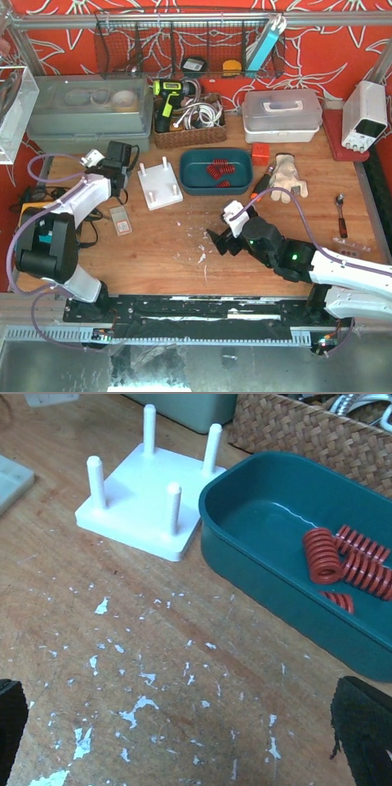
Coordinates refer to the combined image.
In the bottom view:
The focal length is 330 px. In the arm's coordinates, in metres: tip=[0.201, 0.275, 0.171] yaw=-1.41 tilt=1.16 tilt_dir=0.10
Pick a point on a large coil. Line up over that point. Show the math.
Large coil: pixel (321, 555)
Going straight down, the gripper lands at: (154, 780)
Offset right in the image ~ 0.151 m
Offset up in the image ~ 0.185 m
Image right, in the arm's axes = (cos(yaw), sin(yaw)) = (cos(-1.41), sin(-1.41)) = (0.160, -0.987)
Image up, in the arm's axes = (-sin(yaw), cos(yaw)) = (0.987, 0.160)
Move = offset right * image right + offset up * image up = 0.151 * (0.160, -0.987) + 0.185 * (0.987, 0.160) = (0.207, -0.119) m
Goal = tip + move = (0.201, 0.275) + (0.207, -0.119) = (0.408, 0.156) m
Length of the move = sqrt(0.207**2 + (-0.119)**2) = 0.239 m
Lined up already (within 0.02 m)? 0.239 >= 0.02, so no
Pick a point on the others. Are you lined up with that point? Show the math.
Others: pixel (370, 571)
Going straight down, the gripper lands at: (154, 780)
Offset right in the image ~ 0.195 m
Offset up in the image ~ 0.169 m
Image right, in the arm's axes = (cos(yaw), sin(yaw)) = (cos(-1.41), sin(-1.41)) = (0.160, -0.987)
Image up, in the arm's axes = (-sin(yaw), cos(yaw)) = (0.987, 0.160)
Move = offset right * image right + offset up * image up = 0.195 * (0.160, -0.987) + 0.169 * (0.987, 0.160) = (0.198, -0.165) m
Goal = tip + move = (0.201, 0.275) + (0.198, -0.165) = (0.399, 0.110) m
Length of the move = sqrt(0.198**2 + (-0.165)**2) = 0.258 m
Lined up (within 0.02 m)? 0.258 >= 0.02, so no
